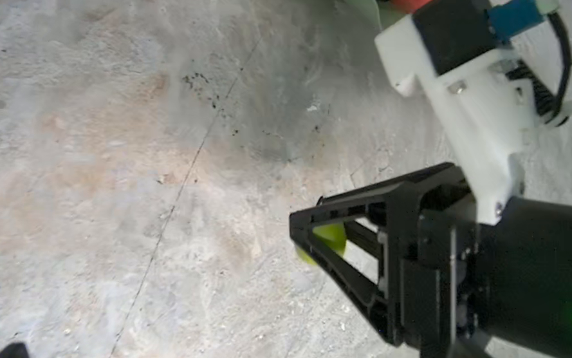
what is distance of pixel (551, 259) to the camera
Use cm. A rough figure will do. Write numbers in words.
eighteen centimetres
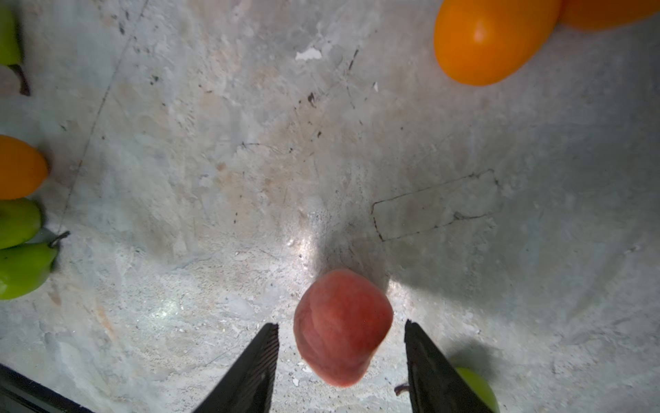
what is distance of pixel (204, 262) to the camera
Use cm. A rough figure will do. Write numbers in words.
thirteen centimetres
